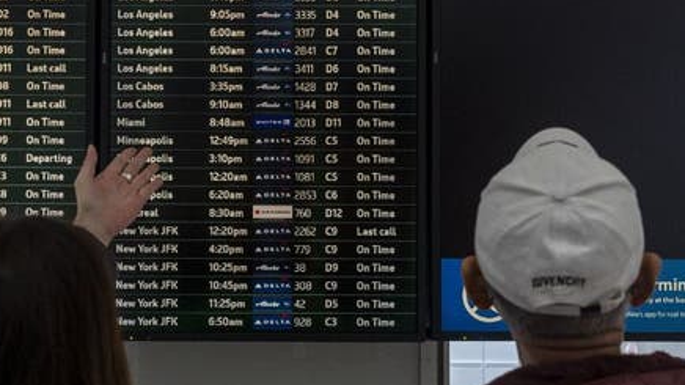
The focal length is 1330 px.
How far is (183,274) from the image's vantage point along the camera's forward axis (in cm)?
322

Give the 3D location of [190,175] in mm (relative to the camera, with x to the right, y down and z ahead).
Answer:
(-368, -42, 3221)

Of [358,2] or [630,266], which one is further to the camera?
[358,2]

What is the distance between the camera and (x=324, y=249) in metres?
3.23

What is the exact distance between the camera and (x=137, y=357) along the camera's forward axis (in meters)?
3.47

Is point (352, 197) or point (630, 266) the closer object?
point (630, 266)

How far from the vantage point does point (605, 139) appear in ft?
10.7

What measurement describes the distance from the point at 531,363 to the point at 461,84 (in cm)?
169

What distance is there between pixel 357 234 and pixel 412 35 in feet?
1.65

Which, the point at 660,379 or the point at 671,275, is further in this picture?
the point at 671,275

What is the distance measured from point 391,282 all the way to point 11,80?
105cm

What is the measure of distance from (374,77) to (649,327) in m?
0.90

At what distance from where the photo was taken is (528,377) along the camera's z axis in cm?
160

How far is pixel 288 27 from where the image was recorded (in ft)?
10.6

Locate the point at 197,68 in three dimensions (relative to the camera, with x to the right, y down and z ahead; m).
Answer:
(-0.35, -0.30, 3.22)

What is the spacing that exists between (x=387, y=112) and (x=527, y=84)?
35 cm

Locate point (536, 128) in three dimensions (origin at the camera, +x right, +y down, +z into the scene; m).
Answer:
(0.47, -0.16, 3.26)

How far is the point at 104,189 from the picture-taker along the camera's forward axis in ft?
10.2

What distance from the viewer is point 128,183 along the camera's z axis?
3.12m

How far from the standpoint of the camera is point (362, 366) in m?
3.49

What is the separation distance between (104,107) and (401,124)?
2.36 feet
